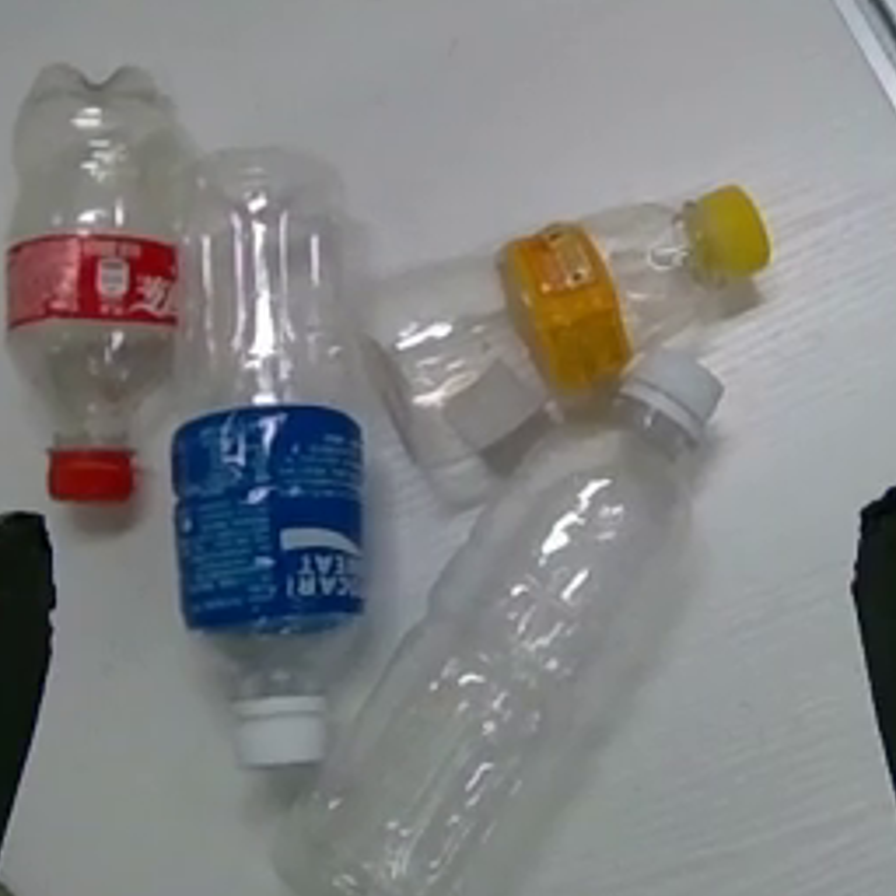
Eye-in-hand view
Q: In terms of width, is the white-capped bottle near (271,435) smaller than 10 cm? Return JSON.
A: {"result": true}
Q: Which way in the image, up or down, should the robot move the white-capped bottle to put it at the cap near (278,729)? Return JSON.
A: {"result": "down"}
